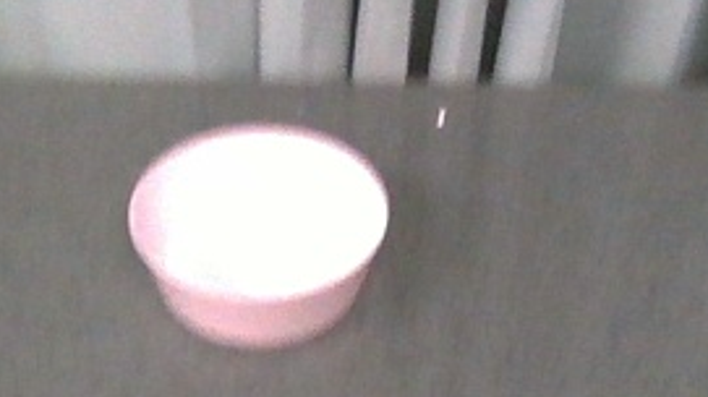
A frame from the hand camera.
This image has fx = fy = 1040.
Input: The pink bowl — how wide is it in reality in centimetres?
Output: approximately 11.5 centimetres
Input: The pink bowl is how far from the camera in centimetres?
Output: approximately 52.9 centimetres
